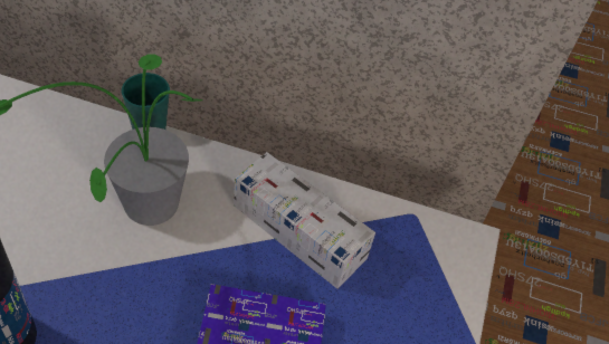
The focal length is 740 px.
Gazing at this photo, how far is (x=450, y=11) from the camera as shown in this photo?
1.123 m

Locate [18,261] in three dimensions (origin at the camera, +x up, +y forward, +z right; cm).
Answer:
(-13.1, 105.4, -41.7)

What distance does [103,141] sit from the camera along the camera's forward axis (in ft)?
3.961

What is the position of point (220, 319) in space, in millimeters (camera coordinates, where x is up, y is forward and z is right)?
(-200, 996, -113)

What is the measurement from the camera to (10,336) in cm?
90.8

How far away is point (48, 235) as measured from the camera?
1087 mm

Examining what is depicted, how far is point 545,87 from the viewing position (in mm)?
1178

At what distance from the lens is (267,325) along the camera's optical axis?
0.999m

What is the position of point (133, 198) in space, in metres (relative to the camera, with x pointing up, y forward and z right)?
(-0.037, 1.038, -0.243)

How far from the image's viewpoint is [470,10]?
1.111 metres

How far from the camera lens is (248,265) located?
1091 millimetres

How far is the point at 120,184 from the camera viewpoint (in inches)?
40.27
